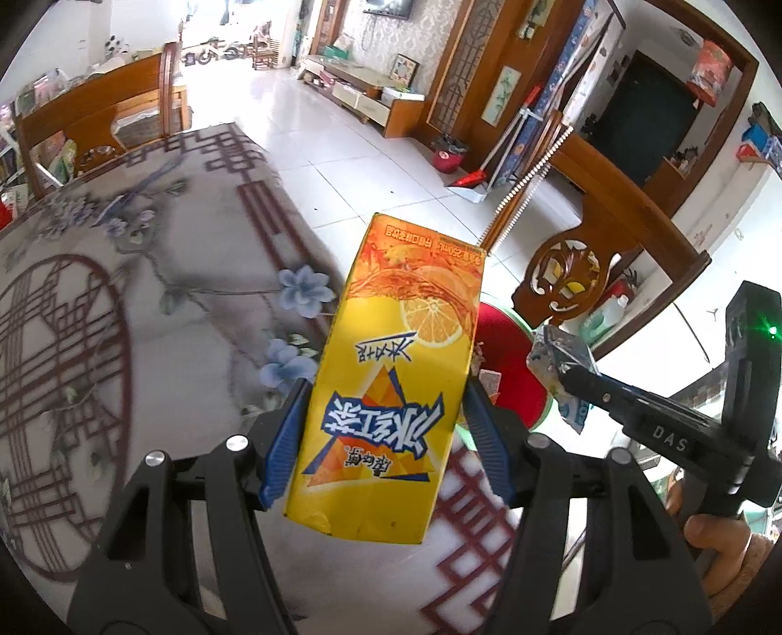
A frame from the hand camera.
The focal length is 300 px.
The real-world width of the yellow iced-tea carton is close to 5.4 centimetres.
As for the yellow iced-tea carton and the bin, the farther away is the bin.
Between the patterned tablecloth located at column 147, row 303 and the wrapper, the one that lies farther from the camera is the patterned tablecloth.
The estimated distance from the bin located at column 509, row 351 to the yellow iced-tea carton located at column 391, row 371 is 43.8 centimetres.
